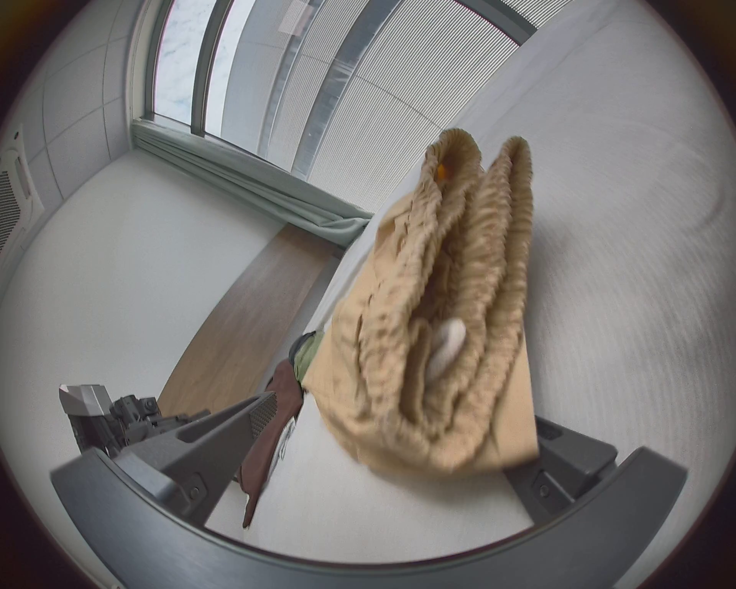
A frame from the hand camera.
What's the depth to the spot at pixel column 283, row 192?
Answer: 43.0 in.
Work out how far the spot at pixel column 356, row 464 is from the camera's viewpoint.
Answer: 4.9 in.
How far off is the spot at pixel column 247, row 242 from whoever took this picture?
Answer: 43.8 in.
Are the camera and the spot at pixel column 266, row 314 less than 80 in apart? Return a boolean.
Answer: True
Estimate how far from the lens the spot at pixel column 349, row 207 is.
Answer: 44.6 in.
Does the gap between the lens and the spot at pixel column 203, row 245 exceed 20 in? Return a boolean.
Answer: True
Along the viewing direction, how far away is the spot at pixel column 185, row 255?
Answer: 35.3 in.
